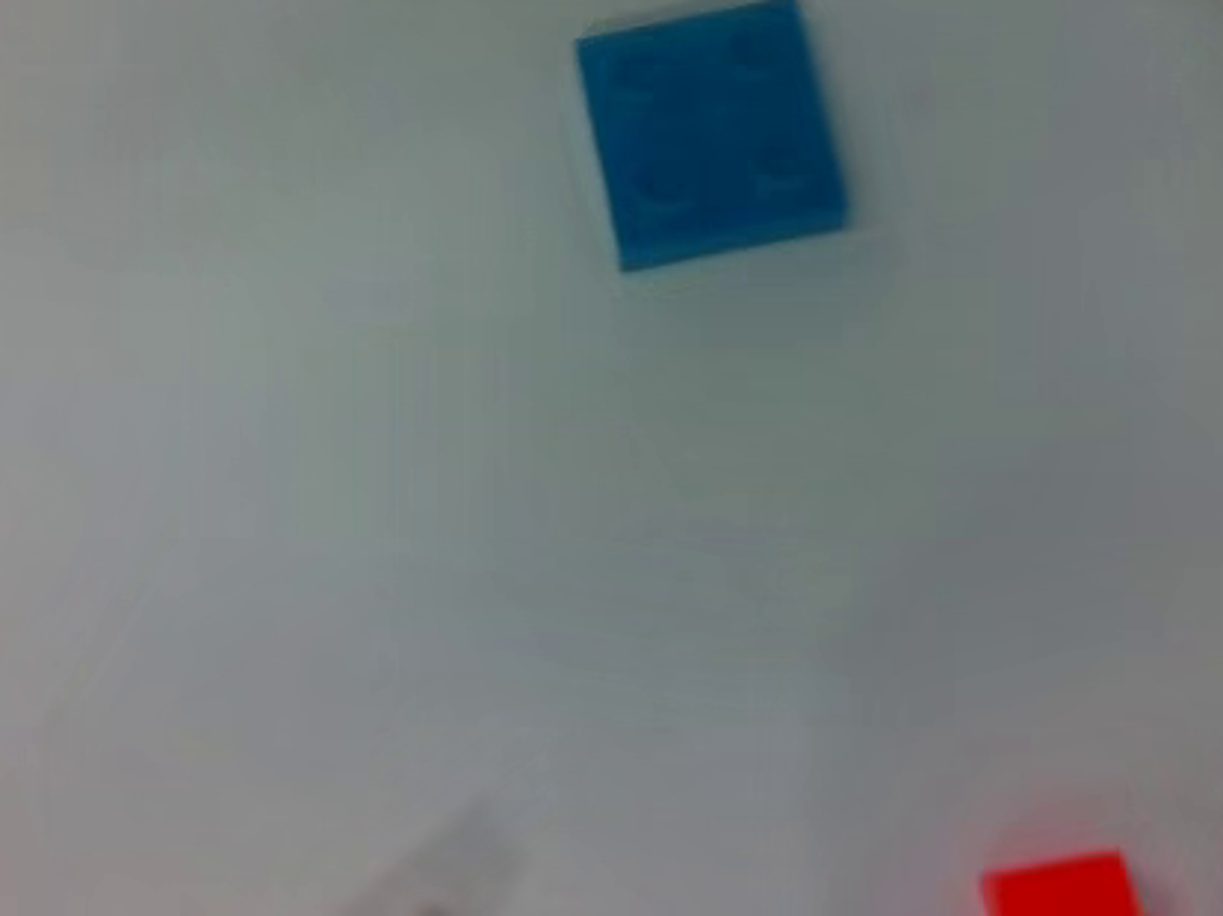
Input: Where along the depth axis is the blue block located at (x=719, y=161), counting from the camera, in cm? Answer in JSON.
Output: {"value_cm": 24.1}
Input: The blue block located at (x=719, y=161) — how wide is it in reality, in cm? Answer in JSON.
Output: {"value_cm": 3.0}
